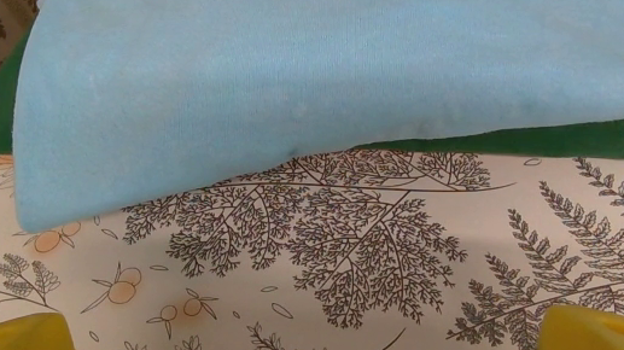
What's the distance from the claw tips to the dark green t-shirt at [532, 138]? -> 4.8 inches.
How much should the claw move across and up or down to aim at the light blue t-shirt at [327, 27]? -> 0.3 inches right and 1.7 inches up.
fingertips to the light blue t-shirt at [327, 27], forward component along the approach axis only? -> 3.5 inches.
